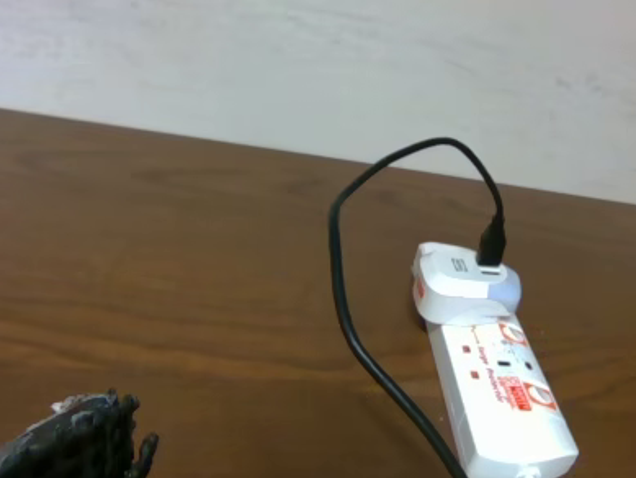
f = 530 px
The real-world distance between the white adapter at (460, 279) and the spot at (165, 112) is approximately 396mm.
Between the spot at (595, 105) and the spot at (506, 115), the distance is 104mm.
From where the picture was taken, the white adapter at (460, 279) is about 341mm away.
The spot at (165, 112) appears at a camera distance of 598mm.
